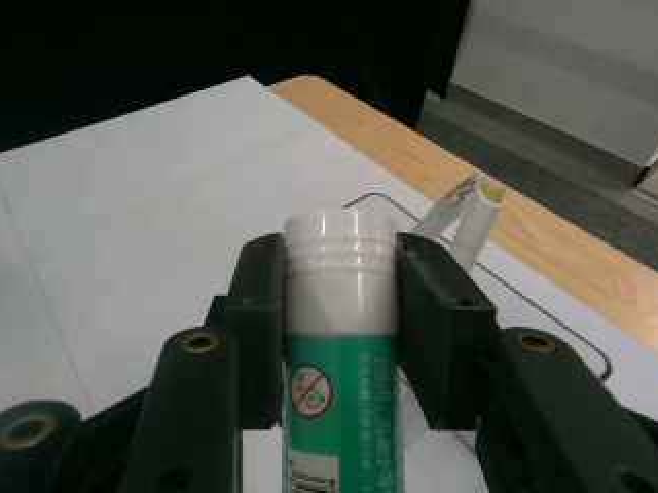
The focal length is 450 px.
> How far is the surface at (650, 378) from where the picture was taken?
Looks like 283 mm.
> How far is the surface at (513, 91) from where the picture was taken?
Looks like 1650 mm.
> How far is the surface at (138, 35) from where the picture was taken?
Looks like 853 mm.
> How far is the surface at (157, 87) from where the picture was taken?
Looks like 942 mm.
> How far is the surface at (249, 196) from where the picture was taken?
Looks like 386 mm.
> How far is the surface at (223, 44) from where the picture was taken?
Looks like 1026 mm.
